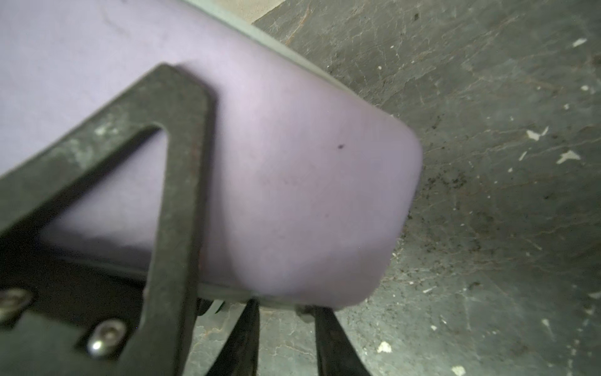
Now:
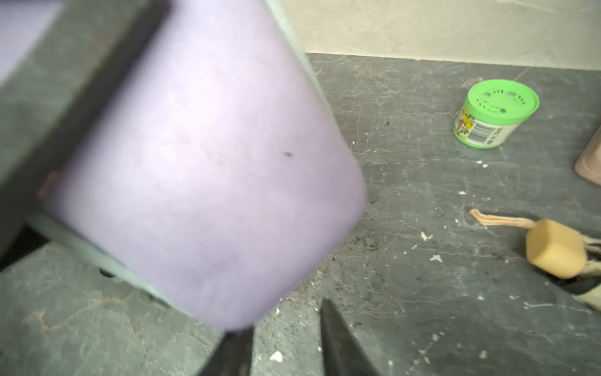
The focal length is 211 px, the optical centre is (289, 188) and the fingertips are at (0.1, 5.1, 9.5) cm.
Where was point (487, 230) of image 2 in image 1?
out of view
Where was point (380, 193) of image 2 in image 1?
[441, 110]
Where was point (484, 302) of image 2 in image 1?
out of view
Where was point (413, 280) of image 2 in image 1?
[540, 201]
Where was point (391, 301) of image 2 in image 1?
[514, 240]
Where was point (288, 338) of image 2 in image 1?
[390, 324]
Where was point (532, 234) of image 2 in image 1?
out of view
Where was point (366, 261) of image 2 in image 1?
[455, 203]
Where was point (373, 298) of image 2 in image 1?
[484, 245]
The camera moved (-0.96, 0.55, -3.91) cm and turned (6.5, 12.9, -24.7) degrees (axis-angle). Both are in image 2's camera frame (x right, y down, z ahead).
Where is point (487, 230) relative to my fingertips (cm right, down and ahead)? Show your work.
Match in image 1: out of view, so can't triangulate
Depth: about 23.5 cm
Right of the camera: about 22.2 cm
Down from the camera: about 4.4 cm
From the fingertips = (right, down, depth) - fingertips = (22.2, 4.4, 23.5) - (0.1, 5.1, 9.5) = (22.1, -0.7, 14.0) cm
Between the fingers? no
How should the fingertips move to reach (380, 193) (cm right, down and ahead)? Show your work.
Match in image 1: (441, 110)
Lens distortion: small
Without the rotation = (441, 110) rotated by (-6.5, -12.9, 24.7) degrees = (388, 194)
Disparity in x = 388 - 380 = 8 px, too small to triangulate
Depth: about 28.2 cm
Right of the camera = (x - centre x) * depth / focal length = (380 - 289) * 28.2 / 211 = 12.2 cm
Down from the camera = (y - centre y) * depth / focal length = (193 - 188) * 28.2 / 211 = 0.7 cm
From the fingertips = (right, down, depth) - fingertips = (12.2, 0.7, 28.2) - (0.1, 5.1, 9.5) = (12.1, -4.4, 18.7) cm
Between the fingers? no
